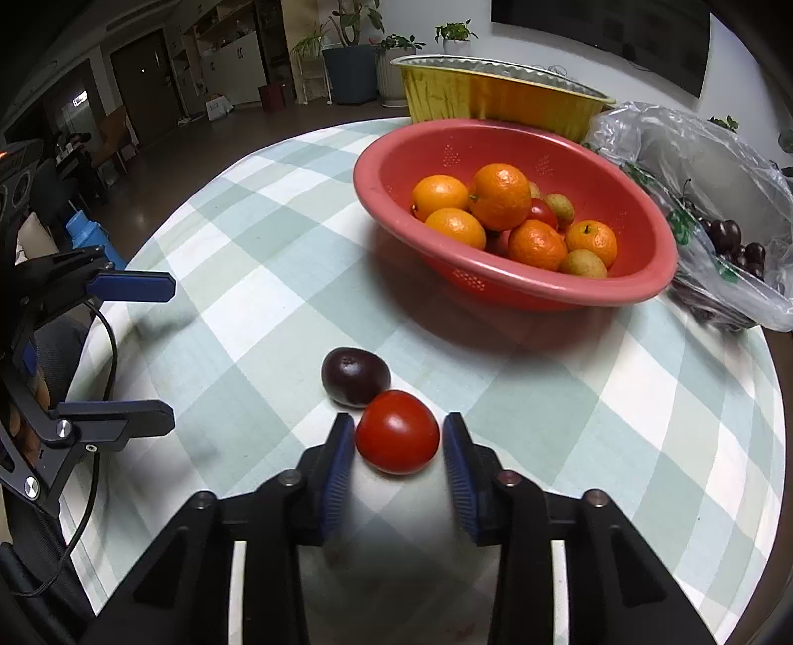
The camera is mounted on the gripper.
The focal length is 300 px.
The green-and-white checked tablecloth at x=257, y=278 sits 7 inches from the camera.
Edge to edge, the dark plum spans 1 inch.
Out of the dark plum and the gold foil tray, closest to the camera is the dark plum.
